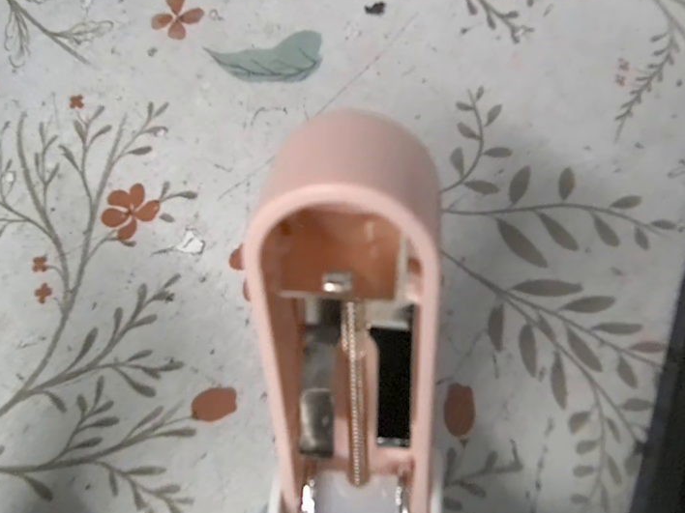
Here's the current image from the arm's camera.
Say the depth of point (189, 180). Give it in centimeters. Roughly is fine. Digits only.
15
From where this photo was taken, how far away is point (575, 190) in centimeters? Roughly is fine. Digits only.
14
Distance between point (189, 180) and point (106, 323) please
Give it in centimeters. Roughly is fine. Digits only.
3
